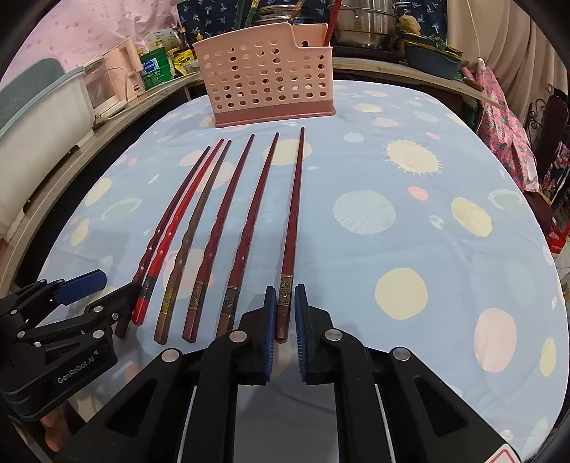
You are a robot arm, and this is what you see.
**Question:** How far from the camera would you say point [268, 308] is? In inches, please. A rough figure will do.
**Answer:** Roughly 4 inches from the viewpoint.

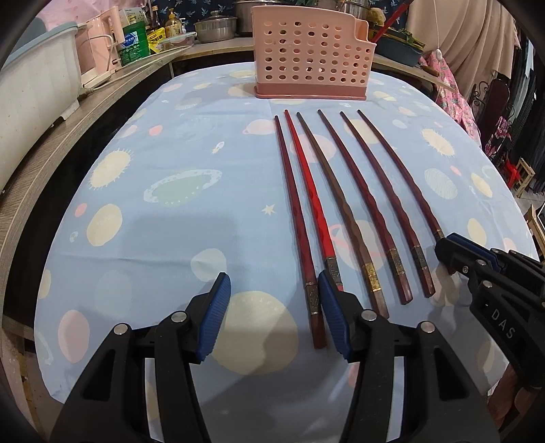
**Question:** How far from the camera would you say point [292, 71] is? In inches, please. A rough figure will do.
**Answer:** Roughly 9 inches from the viewpoint.

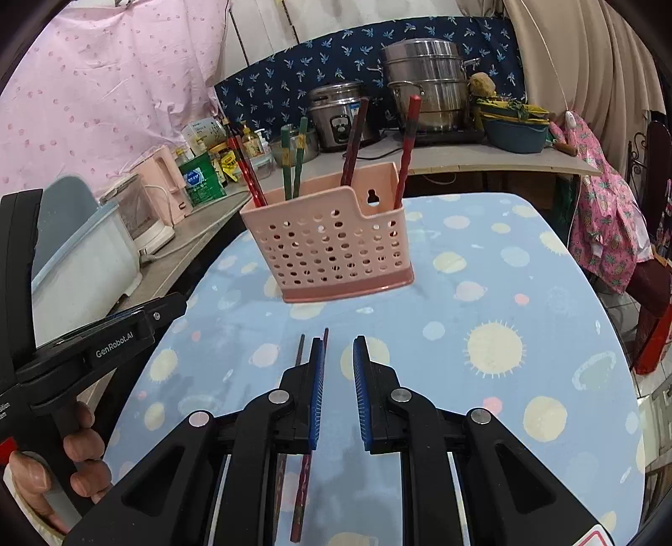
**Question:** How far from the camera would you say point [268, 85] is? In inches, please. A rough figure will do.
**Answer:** Roughly 37 inches from the viewpoint.

